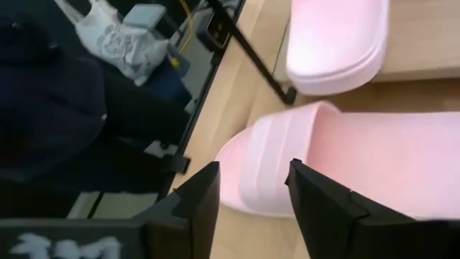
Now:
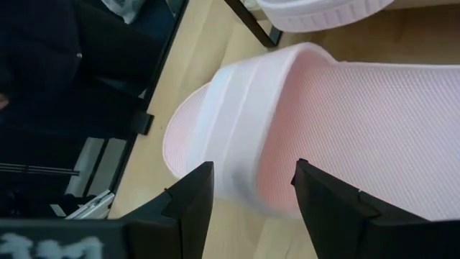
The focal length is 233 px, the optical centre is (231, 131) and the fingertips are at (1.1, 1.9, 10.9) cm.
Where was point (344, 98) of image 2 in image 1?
[349, 137]
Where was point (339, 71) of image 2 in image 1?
[344, 119]
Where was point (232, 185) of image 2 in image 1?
[284, 203]
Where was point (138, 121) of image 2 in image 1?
[176, 163]
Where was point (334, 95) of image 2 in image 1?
[342, 135]
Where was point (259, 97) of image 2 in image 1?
[297, 135]
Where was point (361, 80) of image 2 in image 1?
[359, 125]
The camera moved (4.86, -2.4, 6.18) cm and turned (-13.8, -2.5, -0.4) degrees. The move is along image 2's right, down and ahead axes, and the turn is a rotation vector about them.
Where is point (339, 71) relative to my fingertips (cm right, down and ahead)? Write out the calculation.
In image 1: (344, 119)
Lens distortion: small
Without the rotation = (344, 119) rotated by (13.8, 2.5, 0.4) degrees = (362, 61)
Parallax in x = 362 - 339 = 23 px
Pixels from centre = 362 - 231 = 131 px
Depth = (focal length * move right - pixels from centre * move ahead) / parallax = (233 * 4.86 - 131 * 6.18) / 23 = (1132.38 - 809.58) / 23 = 322.8 / 23 = 14.0 cm
Right of the camera = (x - centre x) * depth / focal length = (339 - 231) * 14.0 / 233 = 6.5 cm
Down from the camera = (y - centre y) * depth / focal length = (71 - 131) * 14.0 / 233 = -3.6 cm
Offset = (right, down, depth) - fingertips = (6.5, -3.6, 14.0) - (1.1, 1.9, 10.9) = (5.4, -5.5, 3.1) cm
Between the fingers? no
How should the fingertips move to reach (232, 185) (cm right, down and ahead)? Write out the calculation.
In image 1: (284, 203)
Lens distortion: small
Without the rotation = (284, 203) rotated by (13.8, 2.5, 0.4) degrees = (292, 146)
Parallax in x = 292 - 232 = 60 px
Pixels from centre = 292 - 231 = 61 px
Depth = (focal length * move right - pixels from centre * move ahead) / parallax = (233 * 4.86 - 61 * 6.18) / 60 = (1132.38 - 376.98) / 60 = 755.4 / 60 = 12.6 cm
Right of the camera = (x - centre x) * depth / focal length = (232 - 231) * 12.6 / 233 = 0.1 cm
Down from the camera = (y - centre y) * depth / focal length = (185 - 131) * 12.6 / 233 = 2.9 cm
Offset = (right, down, depth) - fingertips = (0.1, 2.9, 12.6) - (1.1, 1.9, 10.9) = (-1.0, 1.0, 1.7) cm
Between the fingers? maybe
